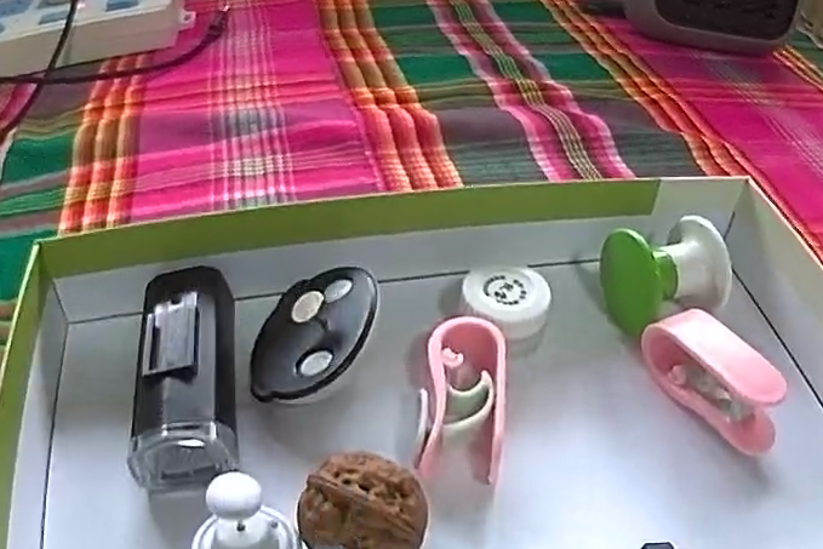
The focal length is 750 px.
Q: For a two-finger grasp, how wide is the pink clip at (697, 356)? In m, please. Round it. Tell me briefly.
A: For the pink clip at (697, 356), the width is 0.03 m.
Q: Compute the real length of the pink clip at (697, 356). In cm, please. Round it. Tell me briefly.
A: The true length of the pink clip at (697, 356), not its pixel size, is 5 cm.
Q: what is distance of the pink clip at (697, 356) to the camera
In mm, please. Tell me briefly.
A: The pink clip at (697, 356) is at a depth of 204 mm.
